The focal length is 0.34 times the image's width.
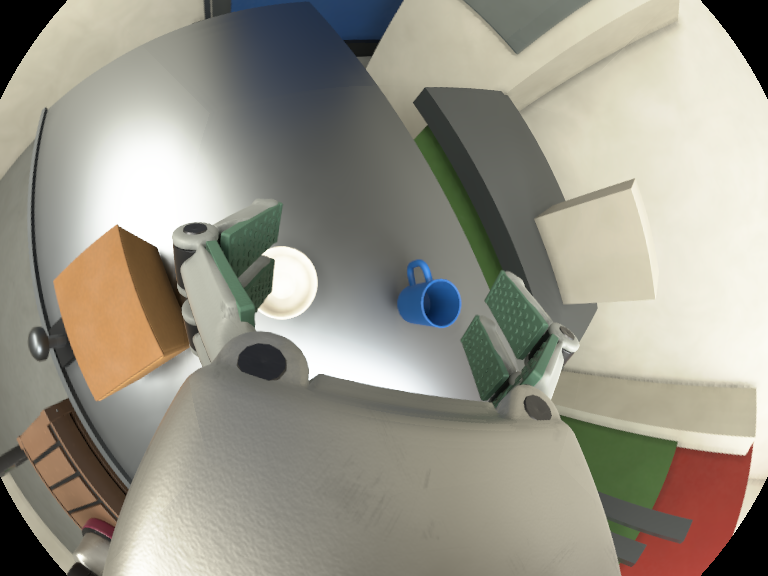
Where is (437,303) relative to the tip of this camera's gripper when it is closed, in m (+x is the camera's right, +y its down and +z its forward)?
(0.090, 0.030, 0.296)

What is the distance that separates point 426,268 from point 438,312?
0.293 feet

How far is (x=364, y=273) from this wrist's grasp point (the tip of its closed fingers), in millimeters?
321

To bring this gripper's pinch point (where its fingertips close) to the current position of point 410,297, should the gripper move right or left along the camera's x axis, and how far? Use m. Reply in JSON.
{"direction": "right", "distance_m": 0.040}

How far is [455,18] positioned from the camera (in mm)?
654

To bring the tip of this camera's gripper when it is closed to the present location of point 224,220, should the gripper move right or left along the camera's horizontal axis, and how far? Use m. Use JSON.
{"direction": "left", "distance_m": 0.056}

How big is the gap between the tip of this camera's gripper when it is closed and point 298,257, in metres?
0.26

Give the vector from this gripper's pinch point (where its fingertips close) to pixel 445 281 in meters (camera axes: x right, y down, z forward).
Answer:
(0.089, -0.005, 0.237)

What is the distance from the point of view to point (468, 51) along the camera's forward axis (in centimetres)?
74.2

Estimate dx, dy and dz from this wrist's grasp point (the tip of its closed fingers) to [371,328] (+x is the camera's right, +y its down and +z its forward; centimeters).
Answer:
(-2.2, 7.5, 31.6)

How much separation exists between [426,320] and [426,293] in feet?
0.33

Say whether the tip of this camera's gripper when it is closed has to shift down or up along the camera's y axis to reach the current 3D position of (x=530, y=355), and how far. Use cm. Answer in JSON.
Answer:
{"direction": "down", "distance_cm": 3.2}

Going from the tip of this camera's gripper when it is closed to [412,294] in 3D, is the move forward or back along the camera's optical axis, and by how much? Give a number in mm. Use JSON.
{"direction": "forward", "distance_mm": 250}

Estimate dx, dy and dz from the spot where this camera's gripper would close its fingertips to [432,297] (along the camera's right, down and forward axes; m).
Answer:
(0.083, 0.020, 0.307)

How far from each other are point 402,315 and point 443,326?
0.08 metres

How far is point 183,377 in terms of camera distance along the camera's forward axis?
0.31 meters

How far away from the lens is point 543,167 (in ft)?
2.60

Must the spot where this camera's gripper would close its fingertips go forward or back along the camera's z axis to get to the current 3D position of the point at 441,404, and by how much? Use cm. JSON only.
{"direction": "back", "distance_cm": 8.4}

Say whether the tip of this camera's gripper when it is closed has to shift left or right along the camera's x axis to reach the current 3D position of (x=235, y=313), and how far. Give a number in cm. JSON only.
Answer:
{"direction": "left", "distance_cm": 3.1}

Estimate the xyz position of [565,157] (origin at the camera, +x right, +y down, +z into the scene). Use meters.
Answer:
(0.917, -0.659, 0.960)
